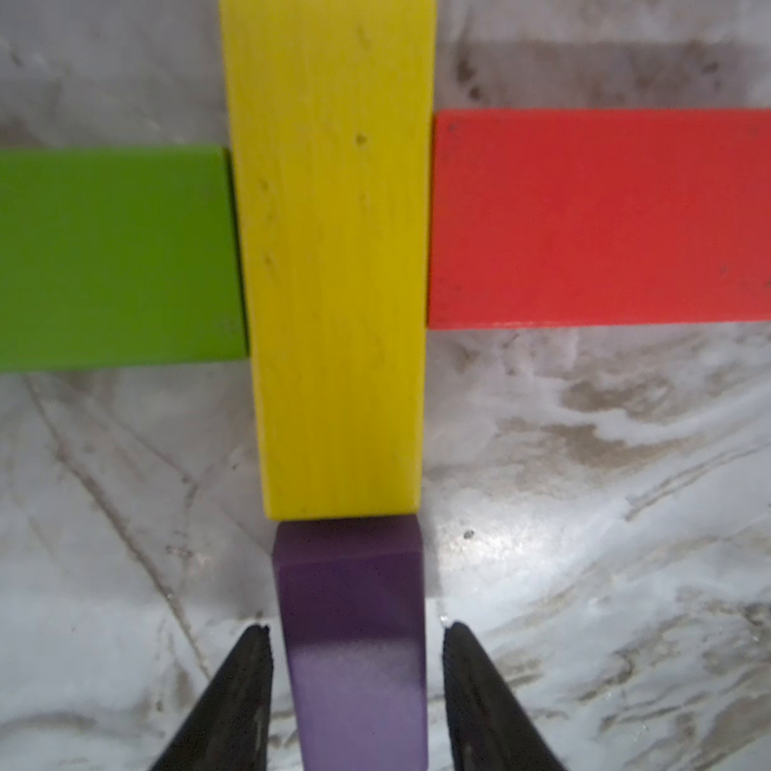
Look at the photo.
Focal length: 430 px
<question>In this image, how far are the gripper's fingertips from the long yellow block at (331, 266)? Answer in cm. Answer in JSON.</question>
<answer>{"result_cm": 7.5}</answer>
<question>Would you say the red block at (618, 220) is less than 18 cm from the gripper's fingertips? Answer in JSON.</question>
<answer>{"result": true}</answer>
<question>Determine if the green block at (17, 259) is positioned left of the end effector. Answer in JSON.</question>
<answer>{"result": true}</answer>
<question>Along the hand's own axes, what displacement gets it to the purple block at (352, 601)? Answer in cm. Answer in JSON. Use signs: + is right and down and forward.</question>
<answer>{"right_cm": -0.1, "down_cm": -1.8, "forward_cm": -0.4}</answer>
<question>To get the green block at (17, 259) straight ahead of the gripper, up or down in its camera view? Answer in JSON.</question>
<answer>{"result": "up"}</answer>
